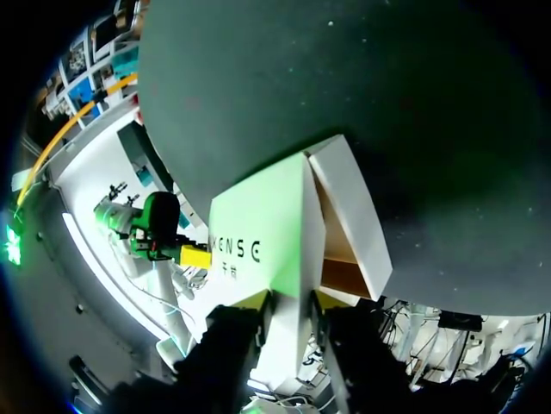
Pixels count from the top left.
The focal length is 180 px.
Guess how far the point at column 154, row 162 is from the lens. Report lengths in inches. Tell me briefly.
Estimated at 37.7 inches.
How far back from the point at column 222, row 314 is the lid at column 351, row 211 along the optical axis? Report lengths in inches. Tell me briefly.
About 1.5 inches.
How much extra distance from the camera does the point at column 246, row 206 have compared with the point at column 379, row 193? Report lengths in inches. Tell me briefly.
My estimate is 1.2 inches.
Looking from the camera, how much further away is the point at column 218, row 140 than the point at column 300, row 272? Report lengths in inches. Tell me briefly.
It's 4.5 inches deeper.
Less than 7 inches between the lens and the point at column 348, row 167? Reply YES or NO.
YES
